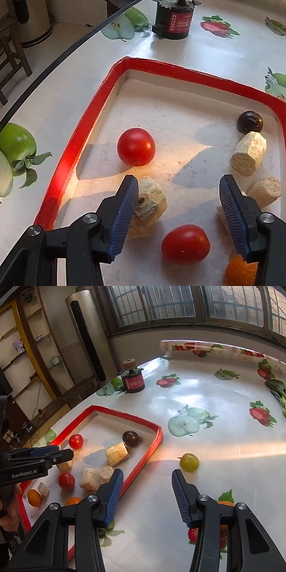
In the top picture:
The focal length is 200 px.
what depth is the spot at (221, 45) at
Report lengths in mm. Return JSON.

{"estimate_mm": 277}

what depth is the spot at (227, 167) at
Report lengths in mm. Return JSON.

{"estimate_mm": 176}

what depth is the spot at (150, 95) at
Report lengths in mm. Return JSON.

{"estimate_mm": 218}

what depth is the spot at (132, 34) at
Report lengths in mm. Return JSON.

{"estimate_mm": 273}

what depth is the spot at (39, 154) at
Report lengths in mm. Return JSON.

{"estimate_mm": 180}

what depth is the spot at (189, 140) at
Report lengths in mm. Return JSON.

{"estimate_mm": 191}

